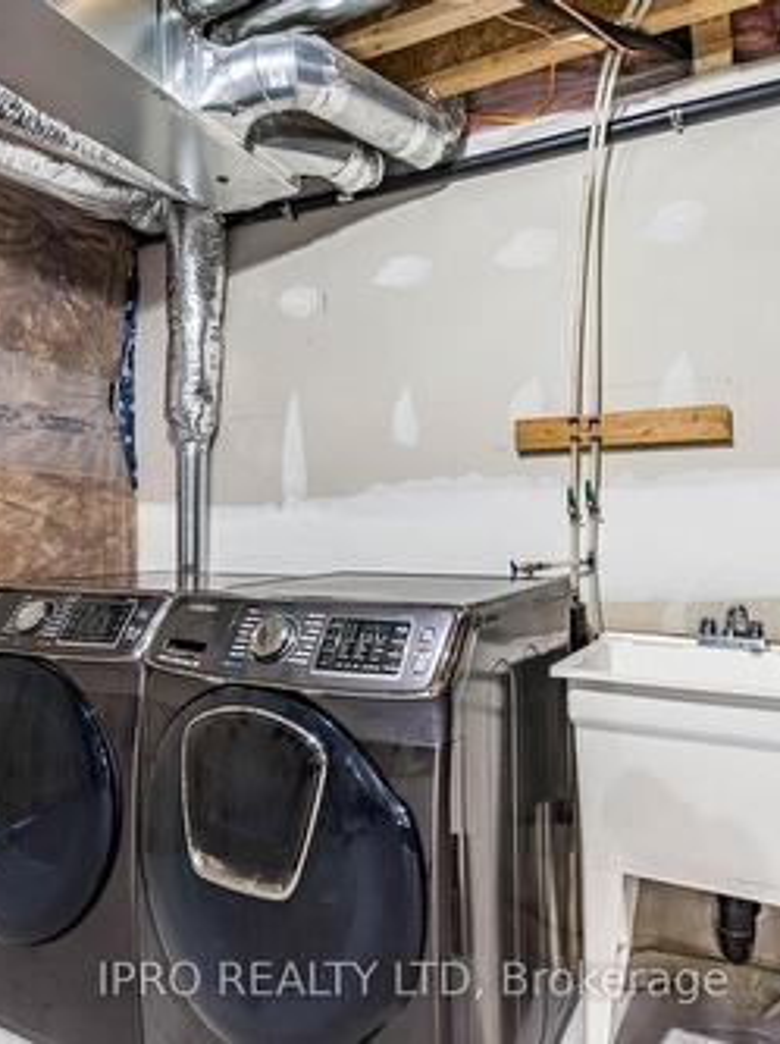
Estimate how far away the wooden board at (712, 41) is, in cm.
181.4
